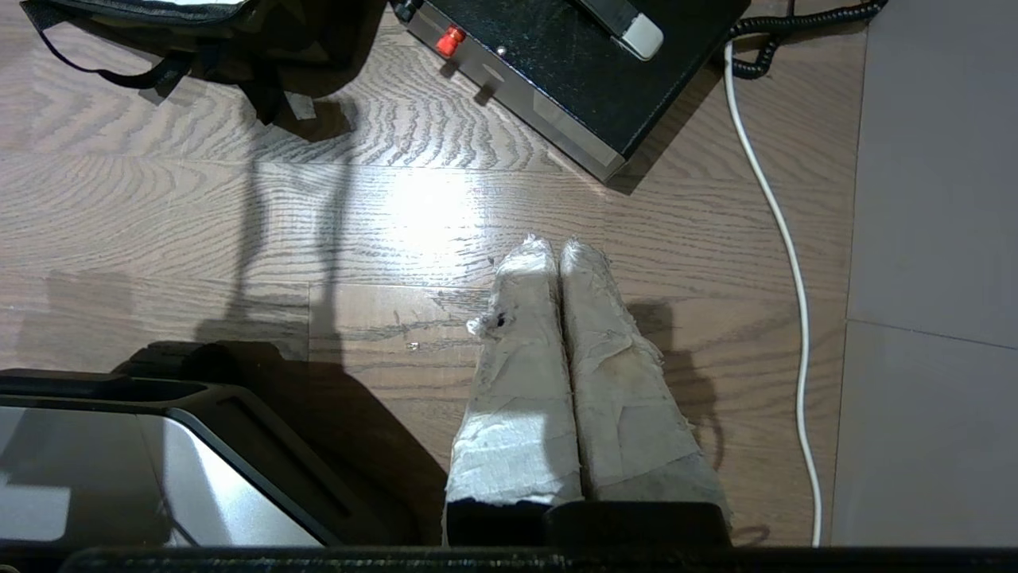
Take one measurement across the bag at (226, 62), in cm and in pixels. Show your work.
Physical size ≈ 33.3 cm
Edges: (64, 62), (363, 62)
Size in pixels = 363 − 64 = 299 px
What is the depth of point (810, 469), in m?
0.588
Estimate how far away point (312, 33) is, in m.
0.477
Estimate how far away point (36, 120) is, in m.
0.573
